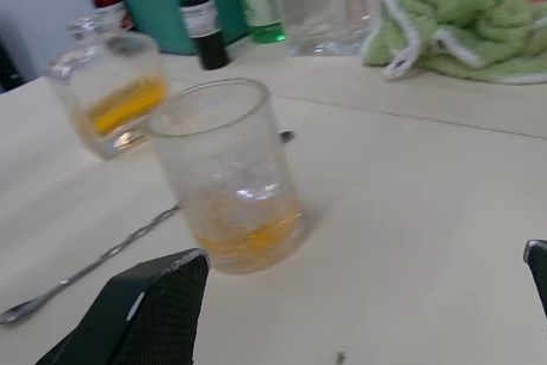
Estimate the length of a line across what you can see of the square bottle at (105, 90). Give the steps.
True span ≈ 10.7 cm
Opposite edges: (76, 130), (147, 36)
Span in pixels = sqrt((147 - 76)^2 + (130 - 36)^2) = 118 px
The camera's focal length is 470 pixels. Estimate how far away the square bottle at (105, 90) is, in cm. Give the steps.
Distance from the camera = focal length * true span / span in pixels = 470 * 10.7 / 118 = 42.6 cm
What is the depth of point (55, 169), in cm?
43.1
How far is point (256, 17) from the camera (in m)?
0.601
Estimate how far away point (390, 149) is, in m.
0.358
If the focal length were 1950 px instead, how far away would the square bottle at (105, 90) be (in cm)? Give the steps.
Distance from the camera = focal length * true span / span in pixels = 1950 * 10.7 / 118 = 176.8 cm
